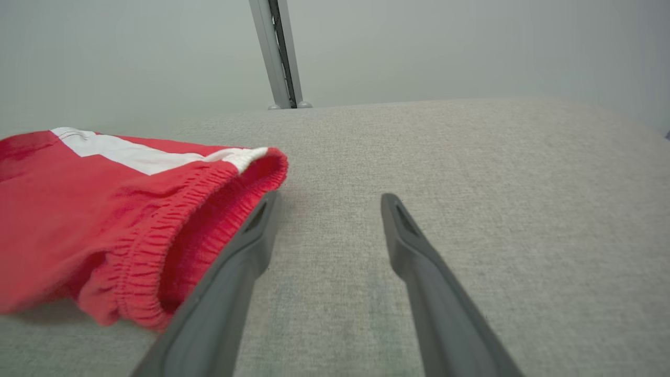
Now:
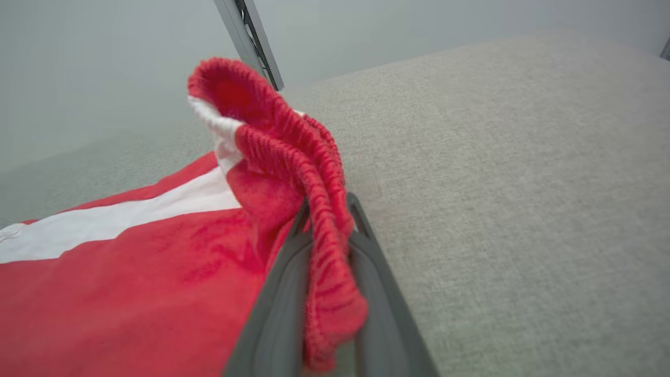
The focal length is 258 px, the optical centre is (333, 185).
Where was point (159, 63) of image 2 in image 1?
[185, 54]
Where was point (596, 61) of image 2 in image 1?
[613, 140]
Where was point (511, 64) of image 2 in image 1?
[531, 127]
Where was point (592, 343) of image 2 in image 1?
out of view
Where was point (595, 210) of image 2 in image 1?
[600, 297]
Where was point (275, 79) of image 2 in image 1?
[294, 91]
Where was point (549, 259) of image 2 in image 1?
[552, 342]
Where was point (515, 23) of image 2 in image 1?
[534, 78]
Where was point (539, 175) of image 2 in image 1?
[550, 251]
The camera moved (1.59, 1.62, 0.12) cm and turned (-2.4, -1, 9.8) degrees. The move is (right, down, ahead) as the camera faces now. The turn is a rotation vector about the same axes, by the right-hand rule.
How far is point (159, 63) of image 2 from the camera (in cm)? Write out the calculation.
In image 1: (185, 54)
Lens distortion: small
Without the rotation = (185, 54) rotated by (2.4, 1, -9.8) degrees = (167, 69)
Disparity in x = 167 - 159 = 8 px, too small to triangulate
Estimated depth ~ 55.1 cm
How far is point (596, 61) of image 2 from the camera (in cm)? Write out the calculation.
In image 1: (613, 140)
Lens distortion: too large to triangulate
Estimated depth ~ 21.5 cm
